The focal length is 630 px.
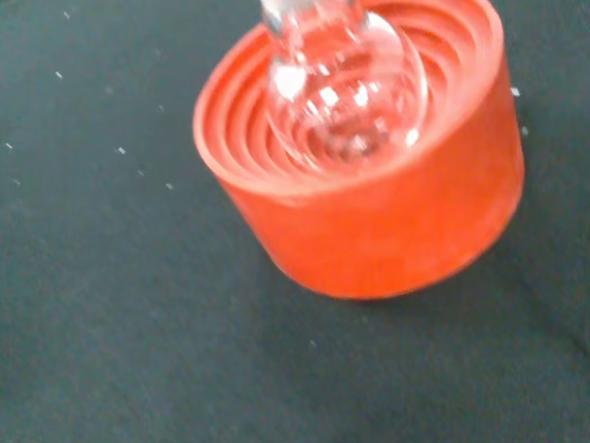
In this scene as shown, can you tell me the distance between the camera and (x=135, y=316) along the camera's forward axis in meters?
0.224

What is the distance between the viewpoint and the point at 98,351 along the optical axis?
0.725ft

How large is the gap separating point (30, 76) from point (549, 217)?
0.975 feet

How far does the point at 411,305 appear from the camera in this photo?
187mm

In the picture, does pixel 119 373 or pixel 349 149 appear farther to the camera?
pixel 119 373

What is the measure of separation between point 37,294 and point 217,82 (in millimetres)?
115

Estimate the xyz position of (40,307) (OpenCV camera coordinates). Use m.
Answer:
(-0.099, 0.034, 0.245)

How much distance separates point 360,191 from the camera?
0.155 metres

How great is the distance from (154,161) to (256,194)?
120mm

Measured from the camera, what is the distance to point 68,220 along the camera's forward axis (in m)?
0.271

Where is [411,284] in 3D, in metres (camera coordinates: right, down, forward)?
(0.034, 0.018, 0.184)

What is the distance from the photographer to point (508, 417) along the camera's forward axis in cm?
15.9

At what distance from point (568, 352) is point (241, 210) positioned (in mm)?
97

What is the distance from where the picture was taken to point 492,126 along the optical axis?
0.165 metres

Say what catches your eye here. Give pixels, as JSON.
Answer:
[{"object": "small clear glass round-bottom flask", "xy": [346, 94]}]

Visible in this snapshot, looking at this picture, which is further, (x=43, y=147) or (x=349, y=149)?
(x=43, y=147)

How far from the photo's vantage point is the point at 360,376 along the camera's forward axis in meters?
0.180
